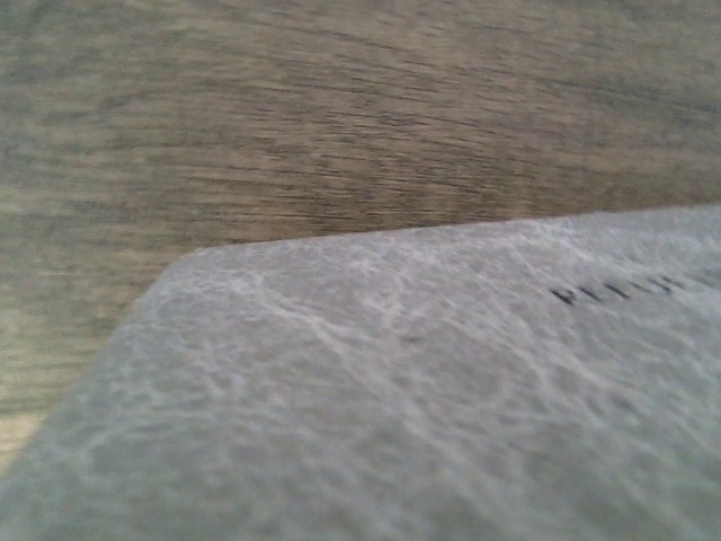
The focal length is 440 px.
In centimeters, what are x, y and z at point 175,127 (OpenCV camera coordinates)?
(-3.8, -3.0, 8.9)

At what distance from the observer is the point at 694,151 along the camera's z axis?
0.349 ft

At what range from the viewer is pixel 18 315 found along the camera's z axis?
0.093m

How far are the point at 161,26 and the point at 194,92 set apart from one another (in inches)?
0.51

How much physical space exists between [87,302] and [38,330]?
1.2 cm

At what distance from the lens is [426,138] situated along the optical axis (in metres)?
0.096

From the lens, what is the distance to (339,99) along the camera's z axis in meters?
0.092

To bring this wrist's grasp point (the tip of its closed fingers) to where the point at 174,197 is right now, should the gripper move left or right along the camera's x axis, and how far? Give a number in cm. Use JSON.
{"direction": "left", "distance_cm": 4.0}

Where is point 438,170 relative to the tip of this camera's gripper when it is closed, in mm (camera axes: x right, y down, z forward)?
(16, -58, 3)

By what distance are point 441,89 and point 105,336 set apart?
0.091 metres

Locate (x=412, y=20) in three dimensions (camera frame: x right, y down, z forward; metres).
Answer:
(0.010, -0.052, 0.090)

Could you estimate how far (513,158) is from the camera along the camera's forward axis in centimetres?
10.0

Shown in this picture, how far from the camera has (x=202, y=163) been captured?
0.091 metres

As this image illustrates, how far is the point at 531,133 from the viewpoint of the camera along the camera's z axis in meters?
0.099

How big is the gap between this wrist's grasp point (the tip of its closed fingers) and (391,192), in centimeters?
5.3

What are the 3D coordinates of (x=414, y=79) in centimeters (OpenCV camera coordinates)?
(1.0, -4.1, 9.3)

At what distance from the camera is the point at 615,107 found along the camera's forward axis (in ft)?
0.331

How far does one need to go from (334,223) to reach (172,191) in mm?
34

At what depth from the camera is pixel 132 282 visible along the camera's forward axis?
0.094m

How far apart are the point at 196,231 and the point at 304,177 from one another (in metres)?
0.026
